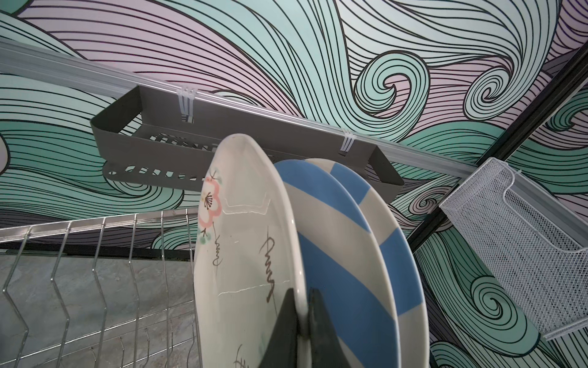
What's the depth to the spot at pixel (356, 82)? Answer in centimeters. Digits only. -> 36.5
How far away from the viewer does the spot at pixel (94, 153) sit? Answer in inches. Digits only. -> 14.9
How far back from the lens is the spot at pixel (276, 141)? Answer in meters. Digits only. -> 0.369
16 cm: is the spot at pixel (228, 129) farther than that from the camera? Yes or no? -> yes
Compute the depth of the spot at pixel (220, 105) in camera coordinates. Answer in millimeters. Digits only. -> 319
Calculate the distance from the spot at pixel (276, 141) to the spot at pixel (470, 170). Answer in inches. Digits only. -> 18.3
